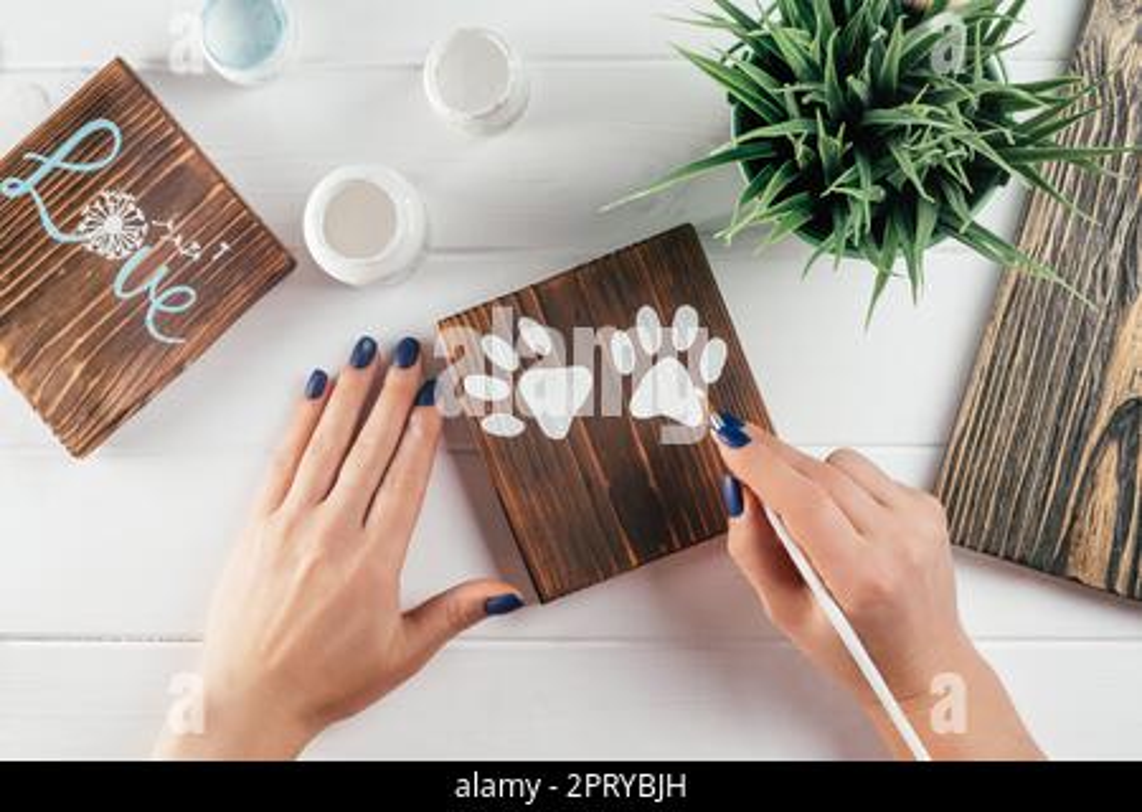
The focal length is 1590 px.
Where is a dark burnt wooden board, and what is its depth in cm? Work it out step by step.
Position in the image: (610, 455)
Endpoints: (582, 587), (638, 244)
Size in pixels = √((638 - 582)² + (587 - 244)²) = 348 px
Actual size ≈ 14.8 cm
Distance from the camera = focal length × actual size / size in pixels = 1590 × 14.8 / 348 = 67.6 cm
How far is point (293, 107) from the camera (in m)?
0.695
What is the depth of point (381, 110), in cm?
69.3
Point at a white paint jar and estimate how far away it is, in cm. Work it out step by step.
Position in the image: (366, 224)
Endpoints: (308, 201), (425, 252)
Size in pixels = √((425 - 308)² + (252 - 201)²) = 128 px
Actual size ≈ 5.3 cm
Distance from the camera = focal length × actual size / size in pixels = 1590 × 5.3 / 128 = 65.8 cm
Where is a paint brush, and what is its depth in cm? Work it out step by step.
Position in the image: (843, 633)
Endpoints: (711, 414), (925, 759)
Size in pixels = √((925 - 711)² + (759 - 414)²) = 406 px
Actual size ≈ 16.1 cm
Distance from the camera = focal length × actual size / size in pixels = 1590 × 16.1 / 406 = 63.1 cm
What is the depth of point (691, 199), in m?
0.688
